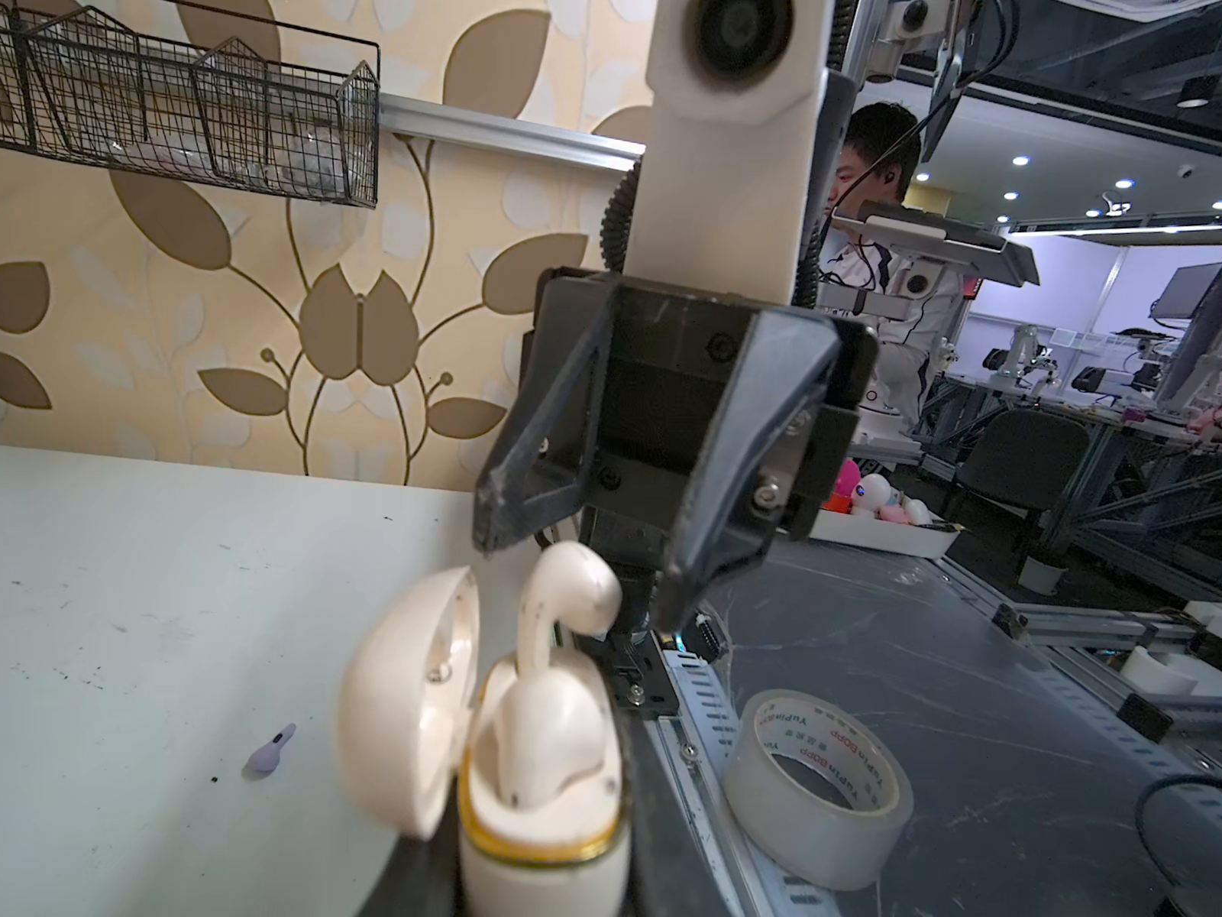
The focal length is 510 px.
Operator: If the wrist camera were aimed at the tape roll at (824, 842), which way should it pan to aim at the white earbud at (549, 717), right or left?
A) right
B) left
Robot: B
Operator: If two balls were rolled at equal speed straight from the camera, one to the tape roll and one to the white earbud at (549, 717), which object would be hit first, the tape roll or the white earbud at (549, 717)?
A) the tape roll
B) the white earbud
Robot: B
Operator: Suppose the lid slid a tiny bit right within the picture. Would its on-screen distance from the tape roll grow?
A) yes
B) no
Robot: B
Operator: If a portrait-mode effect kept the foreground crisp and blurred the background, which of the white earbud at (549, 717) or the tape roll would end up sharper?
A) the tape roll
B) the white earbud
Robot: B
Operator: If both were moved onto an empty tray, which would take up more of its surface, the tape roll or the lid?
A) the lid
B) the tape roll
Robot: B
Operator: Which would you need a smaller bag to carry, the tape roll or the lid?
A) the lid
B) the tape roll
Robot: A
